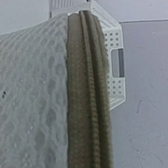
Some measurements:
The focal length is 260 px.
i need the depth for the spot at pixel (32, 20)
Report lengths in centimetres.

41.1 cm.

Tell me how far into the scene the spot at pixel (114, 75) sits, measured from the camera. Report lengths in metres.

0.712 m.

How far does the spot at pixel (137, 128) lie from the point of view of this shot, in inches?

31.3 in.

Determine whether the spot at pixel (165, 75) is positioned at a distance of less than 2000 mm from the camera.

Yes.

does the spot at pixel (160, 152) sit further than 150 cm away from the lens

No.

